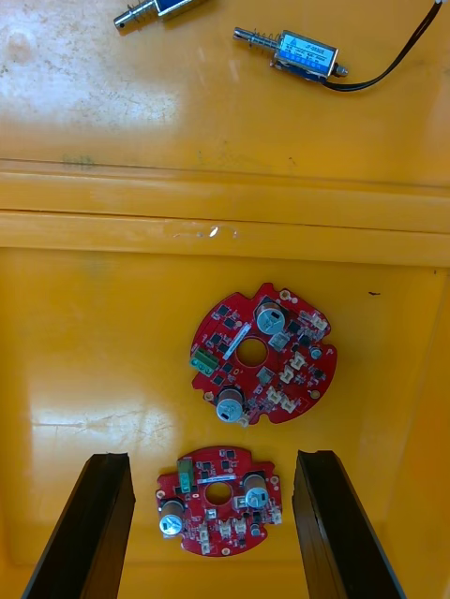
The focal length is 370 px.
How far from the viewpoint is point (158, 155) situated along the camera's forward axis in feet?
0.673

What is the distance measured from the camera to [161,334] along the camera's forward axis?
0.237 m

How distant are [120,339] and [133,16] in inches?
6.97

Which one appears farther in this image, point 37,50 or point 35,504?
point 35,504

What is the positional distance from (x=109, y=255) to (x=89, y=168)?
5.0cm

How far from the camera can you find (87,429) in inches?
10.07

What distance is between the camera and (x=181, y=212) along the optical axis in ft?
0.500

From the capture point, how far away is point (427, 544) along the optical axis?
9.93 inches

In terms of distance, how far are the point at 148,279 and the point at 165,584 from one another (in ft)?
0.821

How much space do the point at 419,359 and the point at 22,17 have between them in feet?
1.015

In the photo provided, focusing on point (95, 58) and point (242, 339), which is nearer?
point (95, 58)

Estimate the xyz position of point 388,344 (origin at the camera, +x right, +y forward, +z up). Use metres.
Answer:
(0.117, 0.248, -0.037)

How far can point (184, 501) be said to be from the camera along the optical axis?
10.60 inches

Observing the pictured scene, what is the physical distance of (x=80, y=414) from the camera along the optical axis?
0.252m

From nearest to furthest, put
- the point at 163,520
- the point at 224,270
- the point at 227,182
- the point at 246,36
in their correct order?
the point at 227,182 < the point at 246,36 < the point at 224,270 < the point at 163,520

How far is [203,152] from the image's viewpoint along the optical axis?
206mm

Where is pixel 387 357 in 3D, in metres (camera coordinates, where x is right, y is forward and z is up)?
(0.117, 0.251, -0.046)

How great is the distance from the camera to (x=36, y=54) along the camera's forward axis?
0.188 meters

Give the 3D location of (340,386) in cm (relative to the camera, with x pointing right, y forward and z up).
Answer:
(8.7, 25.6, -6.7)

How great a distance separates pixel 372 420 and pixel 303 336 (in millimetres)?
96

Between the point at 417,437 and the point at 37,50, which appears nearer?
the point at 37,50

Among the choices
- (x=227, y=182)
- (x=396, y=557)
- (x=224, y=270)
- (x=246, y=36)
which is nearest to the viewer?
(x=227, y=182)

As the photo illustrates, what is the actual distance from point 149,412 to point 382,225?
0.189 meters
